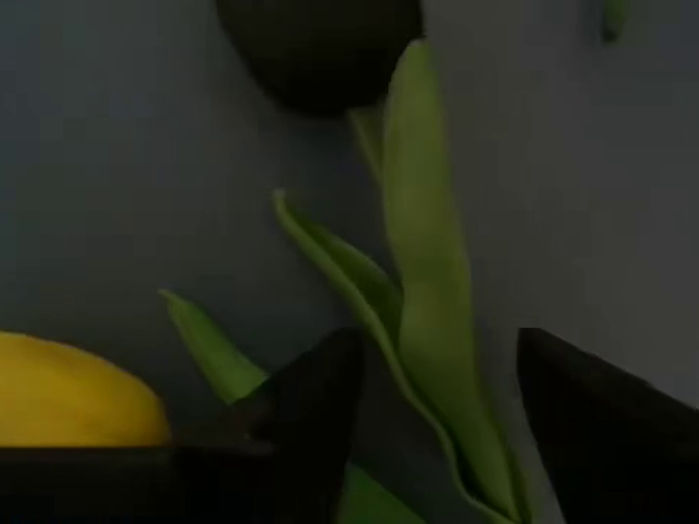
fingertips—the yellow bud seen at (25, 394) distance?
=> 7.6 cm
